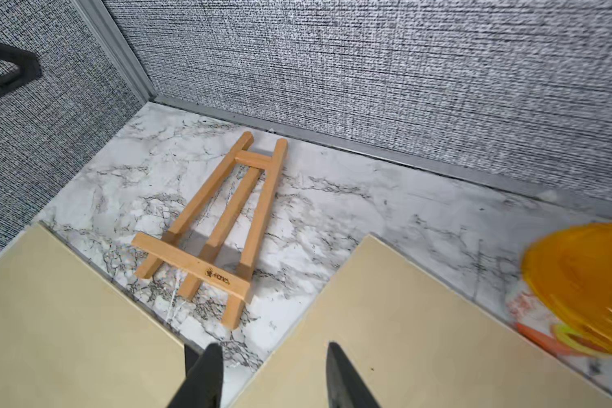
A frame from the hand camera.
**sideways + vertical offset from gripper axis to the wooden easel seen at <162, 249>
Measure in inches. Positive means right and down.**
-6.2, 5.2

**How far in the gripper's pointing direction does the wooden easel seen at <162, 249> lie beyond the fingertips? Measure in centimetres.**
25.2

